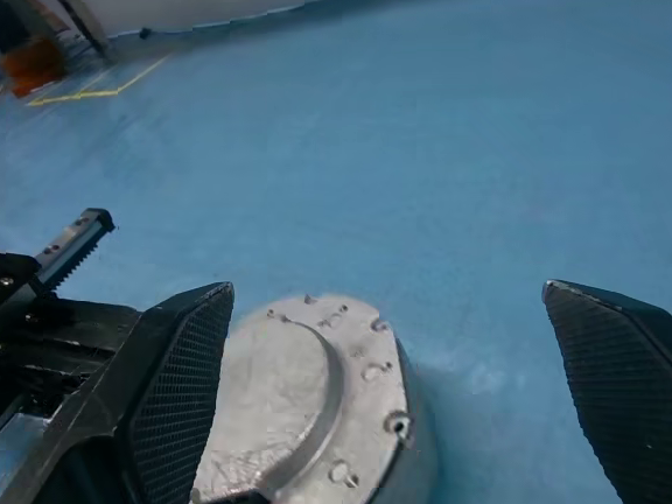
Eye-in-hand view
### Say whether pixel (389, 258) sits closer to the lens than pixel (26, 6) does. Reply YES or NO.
YES

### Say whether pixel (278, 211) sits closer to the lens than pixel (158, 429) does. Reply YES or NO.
NO

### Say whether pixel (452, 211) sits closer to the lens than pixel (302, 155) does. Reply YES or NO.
YES

